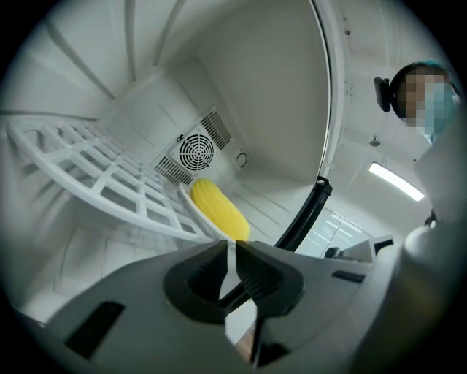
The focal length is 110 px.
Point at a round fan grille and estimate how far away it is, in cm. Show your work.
Position in the image: (197, 150)
Endpoints: (196, 134), (196, 170)
Span in the image = 170 - 134 = 36 px
Real span ≈ 7.8 cm
Distance = focal length · real span / span in the image = 110 · 7.8 / 36 = 23.8 cm
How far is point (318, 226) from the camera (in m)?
2.15
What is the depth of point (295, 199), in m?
0.25
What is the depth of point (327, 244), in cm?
186.6
